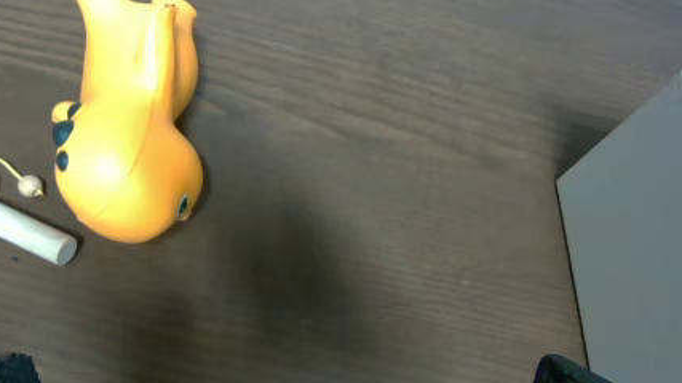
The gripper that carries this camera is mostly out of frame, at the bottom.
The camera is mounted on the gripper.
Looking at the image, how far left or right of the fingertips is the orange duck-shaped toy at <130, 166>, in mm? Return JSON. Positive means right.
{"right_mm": -62}
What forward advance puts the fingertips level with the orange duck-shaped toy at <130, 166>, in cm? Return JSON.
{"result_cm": 13.3}
